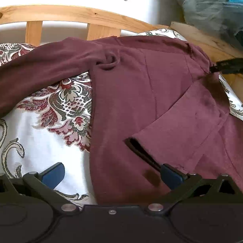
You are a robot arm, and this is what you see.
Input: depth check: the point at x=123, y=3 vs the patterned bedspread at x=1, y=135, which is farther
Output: the point at x=123, y=3
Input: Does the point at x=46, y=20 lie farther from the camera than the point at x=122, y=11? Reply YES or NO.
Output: NO
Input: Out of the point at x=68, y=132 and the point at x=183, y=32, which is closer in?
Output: the point at x=68, y=132
